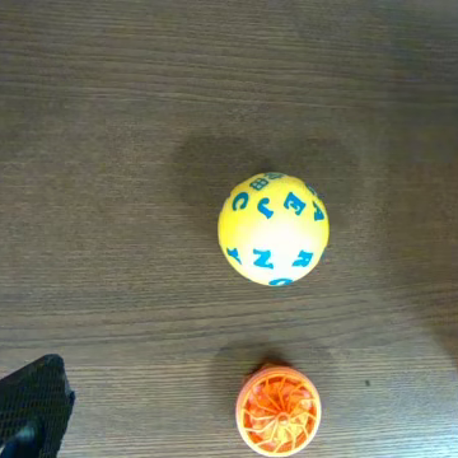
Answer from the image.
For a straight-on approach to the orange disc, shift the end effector 0.5cm to the right and 13.2cm down.
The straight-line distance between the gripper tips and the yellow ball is 13.0cm.
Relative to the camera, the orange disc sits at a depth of 24.4cm.
